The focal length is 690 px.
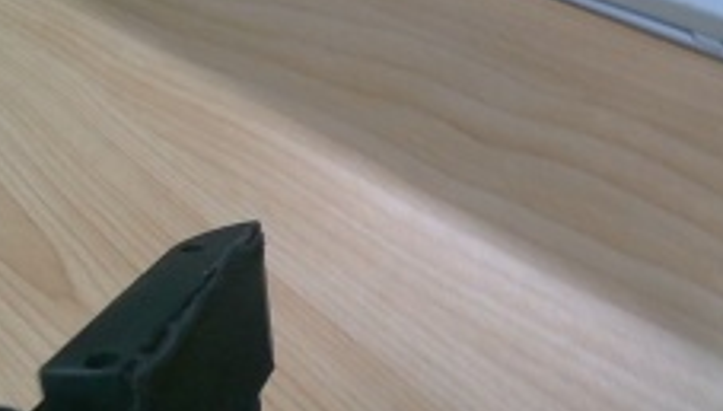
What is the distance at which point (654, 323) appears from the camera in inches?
6.29

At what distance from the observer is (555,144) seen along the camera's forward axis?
0.657 feet

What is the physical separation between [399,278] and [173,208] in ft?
0.25

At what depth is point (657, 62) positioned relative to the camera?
0.696ft

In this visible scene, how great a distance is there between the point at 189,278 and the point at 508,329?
0.10 metres

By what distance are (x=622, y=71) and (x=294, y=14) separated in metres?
0.12

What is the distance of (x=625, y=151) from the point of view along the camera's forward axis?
0.634 ft

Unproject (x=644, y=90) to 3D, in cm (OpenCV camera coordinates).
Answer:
(8.8, -3.6, 20.6)

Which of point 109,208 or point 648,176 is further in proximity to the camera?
point 109,208

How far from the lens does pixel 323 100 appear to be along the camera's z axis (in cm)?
23.2

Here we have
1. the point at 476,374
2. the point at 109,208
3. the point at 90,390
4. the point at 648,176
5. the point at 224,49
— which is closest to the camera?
the point at 90,390

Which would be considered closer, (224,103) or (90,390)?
(90,390)

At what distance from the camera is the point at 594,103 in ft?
0.68

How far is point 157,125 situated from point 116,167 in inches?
0.76

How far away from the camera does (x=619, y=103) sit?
0.20 m

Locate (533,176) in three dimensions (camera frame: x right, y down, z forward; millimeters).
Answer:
(50, -8, 195)

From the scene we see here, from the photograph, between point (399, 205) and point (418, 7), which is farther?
point (418, 7)

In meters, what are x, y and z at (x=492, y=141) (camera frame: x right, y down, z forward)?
(0.040, -0.019, 0.206)

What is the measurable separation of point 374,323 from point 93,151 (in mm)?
118

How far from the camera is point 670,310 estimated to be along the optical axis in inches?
6.32

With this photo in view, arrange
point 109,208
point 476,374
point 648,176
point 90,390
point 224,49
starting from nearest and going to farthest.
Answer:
point 90,390 < point 476,374 < point 648,176 < point 109,208 < point 224,49

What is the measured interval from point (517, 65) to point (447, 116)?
0.03 metres

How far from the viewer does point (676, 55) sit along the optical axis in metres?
0.21
